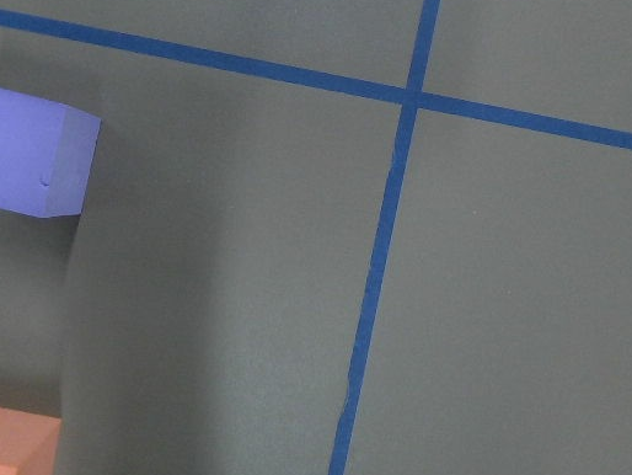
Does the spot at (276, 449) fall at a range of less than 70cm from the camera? yes
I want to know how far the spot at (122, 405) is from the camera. roughly 35.8cm
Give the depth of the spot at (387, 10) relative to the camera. roughly 34.9cm
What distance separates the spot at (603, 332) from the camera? roughly 37.8cm
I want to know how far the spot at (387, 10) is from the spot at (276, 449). roughly 28.6cm
